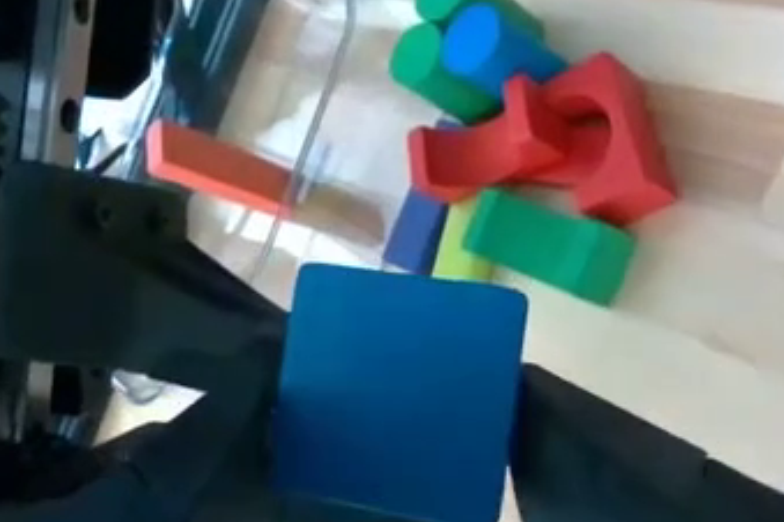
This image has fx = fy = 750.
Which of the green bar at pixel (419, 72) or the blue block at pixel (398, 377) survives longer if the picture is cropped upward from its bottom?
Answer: the green bar
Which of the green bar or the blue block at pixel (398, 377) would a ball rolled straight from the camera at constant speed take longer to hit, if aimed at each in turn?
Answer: the green bar
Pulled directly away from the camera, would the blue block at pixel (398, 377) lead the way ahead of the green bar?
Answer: no
